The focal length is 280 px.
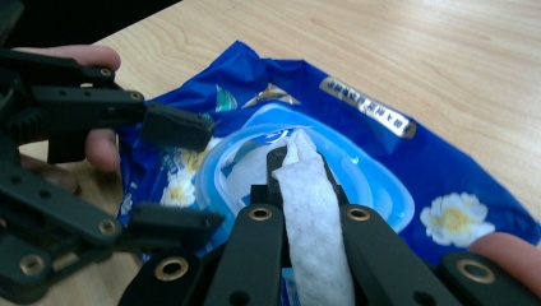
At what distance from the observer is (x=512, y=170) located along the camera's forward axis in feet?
0.504

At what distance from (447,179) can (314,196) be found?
0.295ft

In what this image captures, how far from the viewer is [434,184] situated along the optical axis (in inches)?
5.30

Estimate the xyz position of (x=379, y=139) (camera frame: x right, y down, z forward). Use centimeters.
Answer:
(6.4, -0.8, 16.0)

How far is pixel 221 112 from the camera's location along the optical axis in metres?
0.187

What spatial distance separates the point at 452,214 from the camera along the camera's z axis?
12.2cm

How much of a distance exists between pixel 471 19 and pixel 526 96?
0.329 ft

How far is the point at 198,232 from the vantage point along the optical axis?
119 millimetres

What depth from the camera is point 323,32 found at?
0.259 m

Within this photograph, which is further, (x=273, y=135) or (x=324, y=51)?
(x=324, y=51)

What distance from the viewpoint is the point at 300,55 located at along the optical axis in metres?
0.242

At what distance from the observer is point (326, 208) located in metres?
0.073

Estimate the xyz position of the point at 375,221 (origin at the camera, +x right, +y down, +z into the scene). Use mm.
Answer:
(26, 17, 68)

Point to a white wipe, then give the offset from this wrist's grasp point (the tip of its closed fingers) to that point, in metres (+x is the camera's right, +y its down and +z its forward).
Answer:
[313, 217], offset (0.002, 0.010, -0.040)

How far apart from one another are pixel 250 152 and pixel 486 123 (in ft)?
0.494

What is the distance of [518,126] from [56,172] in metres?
0.272

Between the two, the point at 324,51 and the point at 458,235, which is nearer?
the point at 458,235

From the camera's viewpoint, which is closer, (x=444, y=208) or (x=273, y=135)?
(x=444, y=208)
